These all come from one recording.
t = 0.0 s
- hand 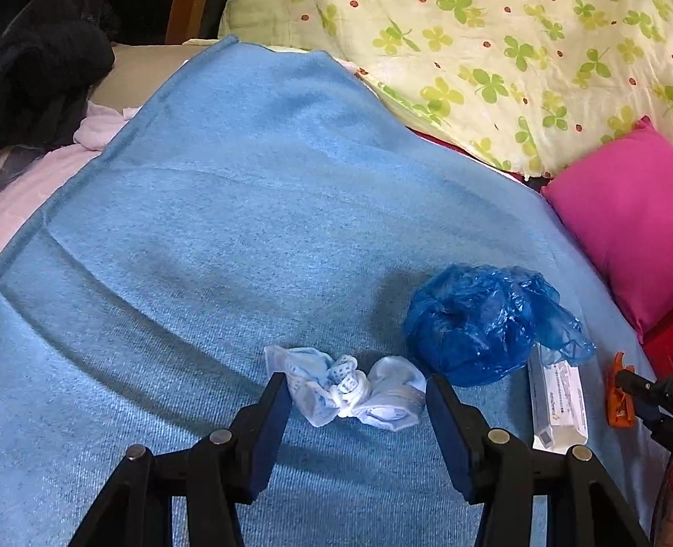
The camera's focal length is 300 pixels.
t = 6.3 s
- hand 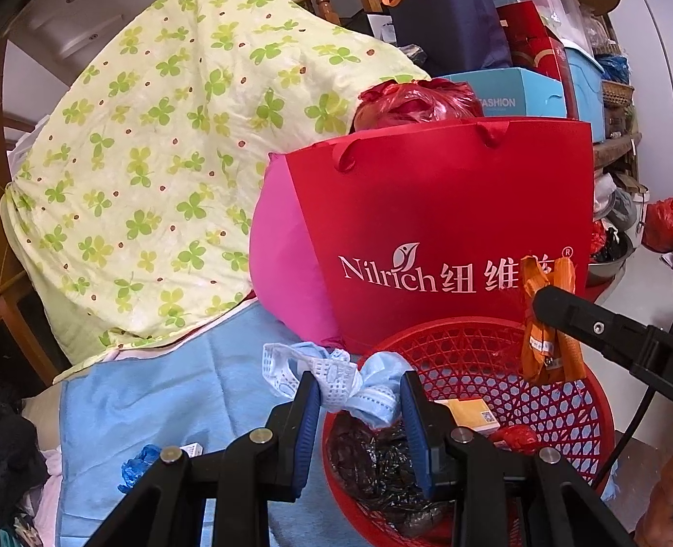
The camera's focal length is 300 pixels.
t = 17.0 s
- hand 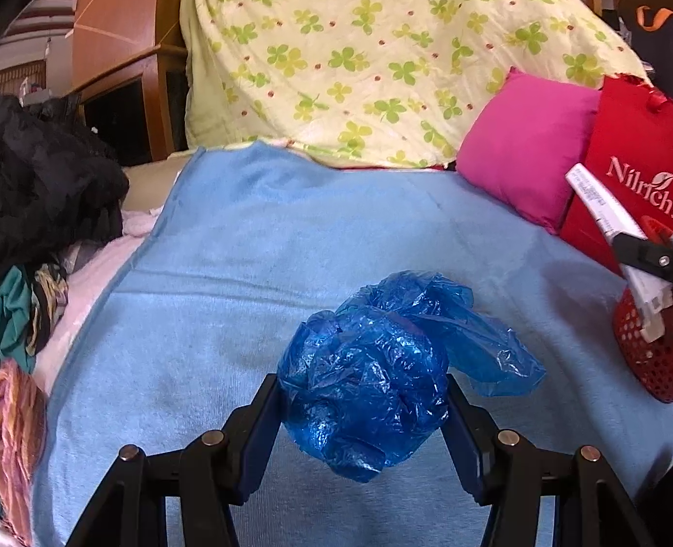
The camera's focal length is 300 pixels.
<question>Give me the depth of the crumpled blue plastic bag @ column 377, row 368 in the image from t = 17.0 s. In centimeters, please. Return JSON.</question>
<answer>{"value_cm": 9.4}</answer>
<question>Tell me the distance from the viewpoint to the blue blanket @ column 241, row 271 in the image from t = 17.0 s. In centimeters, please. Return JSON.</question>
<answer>{"value_cm": 35.6}</answer>
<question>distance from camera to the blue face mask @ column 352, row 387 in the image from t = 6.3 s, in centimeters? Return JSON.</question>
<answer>{"value_cm": 11.5}</answer>
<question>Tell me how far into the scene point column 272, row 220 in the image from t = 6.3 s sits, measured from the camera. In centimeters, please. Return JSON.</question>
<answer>{"value_cm": 55.3}</answer>
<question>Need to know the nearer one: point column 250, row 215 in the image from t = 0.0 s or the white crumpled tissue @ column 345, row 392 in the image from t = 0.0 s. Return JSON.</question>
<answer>{"value": "white crumpled tissue @ column 345, row 392 in the image from t = 0.0 s"}</answer>
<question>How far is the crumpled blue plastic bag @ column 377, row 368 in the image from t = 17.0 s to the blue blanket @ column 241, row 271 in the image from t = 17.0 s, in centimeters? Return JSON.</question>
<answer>{"value_cm": 29.5}</answer>
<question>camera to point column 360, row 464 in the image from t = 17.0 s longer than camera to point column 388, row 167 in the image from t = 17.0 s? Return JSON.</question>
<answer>{"value": false}</answer>
